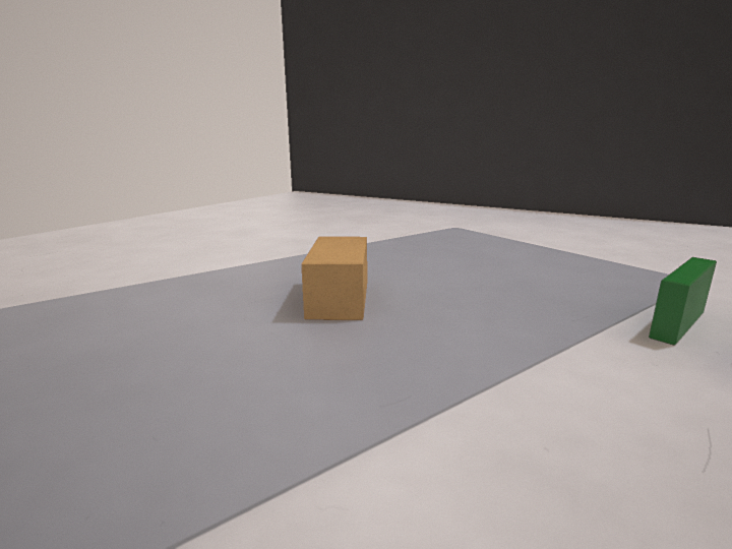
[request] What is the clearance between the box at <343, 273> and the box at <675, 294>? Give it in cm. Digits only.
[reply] 18.8
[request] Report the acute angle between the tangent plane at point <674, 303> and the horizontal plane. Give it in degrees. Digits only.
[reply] 90
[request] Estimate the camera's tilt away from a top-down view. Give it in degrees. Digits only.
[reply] 72
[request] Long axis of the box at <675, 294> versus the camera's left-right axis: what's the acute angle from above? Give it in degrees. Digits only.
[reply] 43
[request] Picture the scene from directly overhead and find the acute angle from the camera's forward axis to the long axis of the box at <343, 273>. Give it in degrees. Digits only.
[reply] 2
